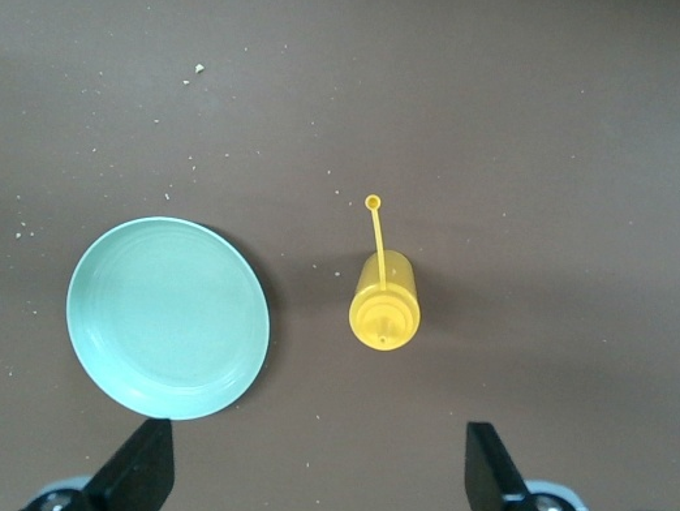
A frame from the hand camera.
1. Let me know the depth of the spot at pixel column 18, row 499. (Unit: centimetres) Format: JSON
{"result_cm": 56.4}
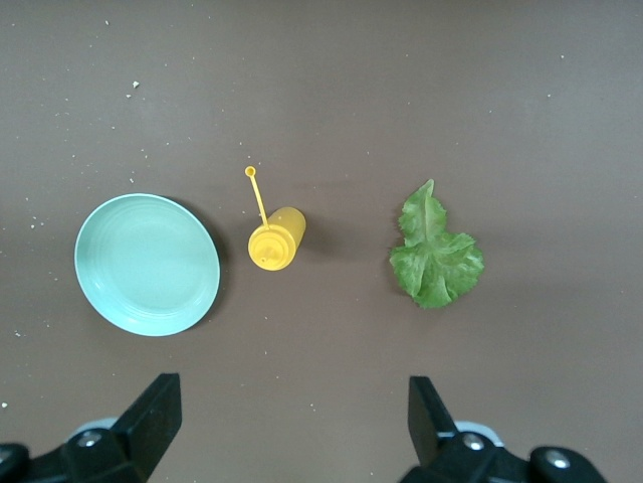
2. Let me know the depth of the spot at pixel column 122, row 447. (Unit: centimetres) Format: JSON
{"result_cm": 11.0}
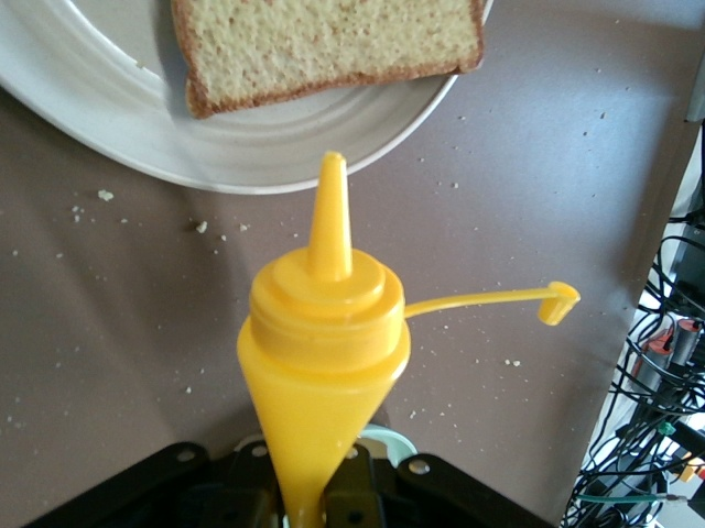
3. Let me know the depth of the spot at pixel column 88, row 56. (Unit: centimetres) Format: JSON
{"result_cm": 12.9}
